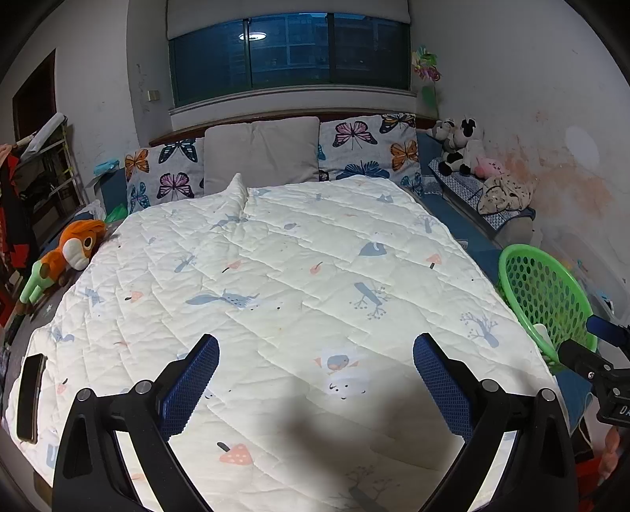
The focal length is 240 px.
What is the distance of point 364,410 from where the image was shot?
0.593 feet

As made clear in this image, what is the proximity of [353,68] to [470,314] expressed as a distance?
211.5cm

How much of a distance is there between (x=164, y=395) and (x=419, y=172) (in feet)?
4.589

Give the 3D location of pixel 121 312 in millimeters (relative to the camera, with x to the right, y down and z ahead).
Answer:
(-297, 81, 278)

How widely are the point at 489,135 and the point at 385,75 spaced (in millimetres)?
1148

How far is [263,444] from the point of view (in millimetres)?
157

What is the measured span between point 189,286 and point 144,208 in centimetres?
108.4

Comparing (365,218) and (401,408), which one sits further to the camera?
(365,218)

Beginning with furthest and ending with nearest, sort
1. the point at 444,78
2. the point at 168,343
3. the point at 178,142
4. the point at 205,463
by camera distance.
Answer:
the point at 444,78, the point at 178,142, the point at 168,343, the point at 205,463

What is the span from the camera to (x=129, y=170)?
0.986 metres

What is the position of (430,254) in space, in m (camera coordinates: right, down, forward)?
(0.180, -0.005, 0.352)

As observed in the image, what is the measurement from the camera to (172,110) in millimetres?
1506

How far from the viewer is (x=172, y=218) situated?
49.7 cm

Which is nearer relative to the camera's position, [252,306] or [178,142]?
[252,306]

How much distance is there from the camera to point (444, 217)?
107.5 centimetres

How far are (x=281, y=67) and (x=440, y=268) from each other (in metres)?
2.040

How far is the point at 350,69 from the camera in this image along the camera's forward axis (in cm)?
158.3

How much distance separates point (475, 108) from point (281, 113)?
1.283 meters

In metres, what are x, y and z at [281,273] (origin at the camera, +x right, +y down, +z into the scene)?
(-0.046, 0.023, 0.332)

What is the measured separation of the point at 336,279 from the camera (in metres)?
0.317

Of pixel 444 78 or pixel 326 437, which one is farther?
pixel 444 78

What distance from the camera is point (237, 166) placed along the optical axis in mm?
1076

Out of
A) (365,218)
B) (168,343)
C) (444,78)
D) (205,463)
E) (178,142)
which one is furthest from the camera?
(444,78)
